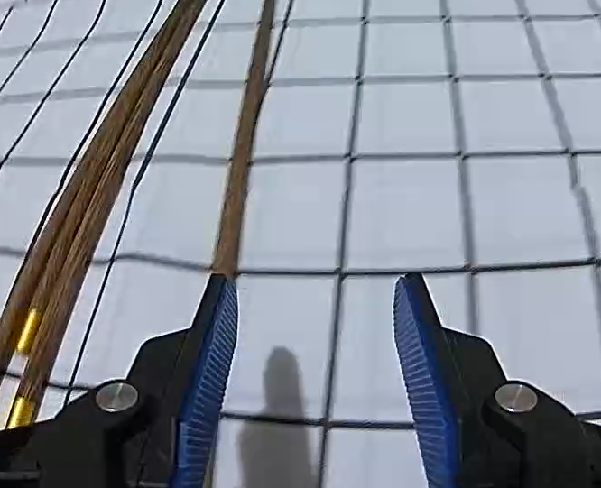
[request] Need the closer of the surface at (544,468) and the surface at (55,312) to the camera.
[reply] the surface at (544,468)
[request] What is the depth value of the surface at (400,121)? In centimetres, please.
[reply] Roughly 20.5 centimeters from the viewpoint.
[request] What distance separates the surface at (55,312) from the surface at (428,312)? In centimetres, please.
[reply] They're about 12.7 centimeters apart.
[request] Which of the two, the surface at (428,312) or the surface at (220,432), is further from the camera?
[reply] The surface at (220,432) is deeper.
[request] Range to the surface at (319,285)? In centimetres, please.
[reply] Looks like 17.0 centimeters.
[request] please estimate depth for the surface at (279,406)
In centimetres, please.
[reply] The camera is 14.9 centimeters from the surface at (279,406).
